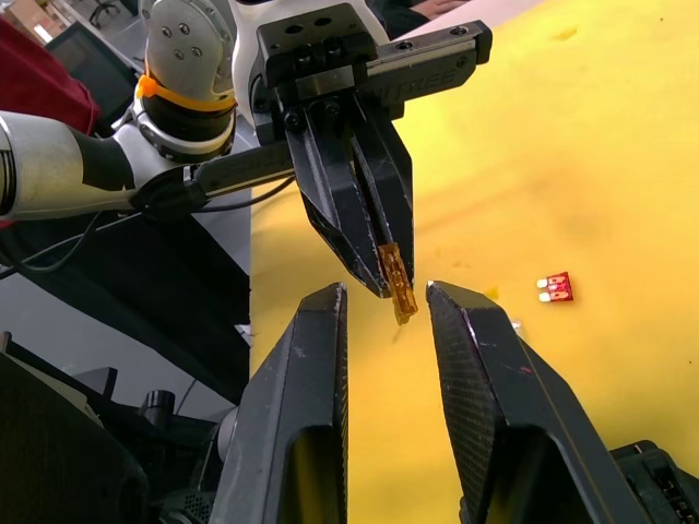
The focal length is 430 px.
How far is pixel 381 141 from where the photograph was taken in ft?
0.43

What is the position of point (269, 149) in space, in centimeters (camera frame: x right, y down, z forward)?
(-3.0, -4.1, 15.7)

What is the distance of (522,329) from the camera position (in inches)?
9.88

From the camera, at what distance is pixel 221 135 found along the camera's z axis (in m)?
0.29

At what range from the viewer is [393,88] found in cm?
14.8

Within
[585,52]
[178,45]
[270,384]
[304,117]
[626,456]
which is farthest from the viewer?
[585,52]

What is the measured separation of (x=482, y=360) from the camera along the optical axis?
67 millimetres

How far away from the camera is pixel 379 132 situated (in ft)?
0.44

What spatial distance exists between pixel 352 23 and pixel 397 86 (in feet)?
0.08

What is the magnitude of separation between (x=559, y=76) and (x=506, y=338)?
38.2cm

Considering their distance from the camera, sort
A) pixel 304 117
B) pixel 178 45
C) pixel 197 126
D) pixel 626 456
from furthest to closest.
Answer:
pixel 197 126
pixel 178 45
pixel 626 456
pixel 304 117

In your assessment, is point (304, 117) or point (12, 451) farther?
point (12, 451)

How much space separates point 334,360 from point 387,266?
0.04 meters

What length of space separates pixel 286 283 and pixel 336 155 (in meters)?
0.24

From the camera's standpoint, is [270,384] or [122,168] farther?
[122,168]

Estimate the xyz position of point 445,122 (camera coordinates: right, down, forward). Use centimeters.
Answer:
(8.7, -12.8, 39.4)

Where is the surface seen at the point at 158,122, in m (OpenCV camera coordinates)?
(-0.124, -0.089, 0.271)

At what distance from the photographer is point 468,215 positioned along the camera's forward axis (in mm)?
318

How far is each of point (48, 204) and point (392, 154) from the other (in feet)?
0.80

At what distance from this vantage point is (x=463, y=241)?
306mm

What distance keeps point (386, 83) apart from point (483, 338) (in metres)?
0.11

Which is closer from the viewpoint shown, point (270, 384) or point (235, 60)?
point (270, 384)

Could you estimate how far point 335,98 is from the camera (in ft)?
0.47
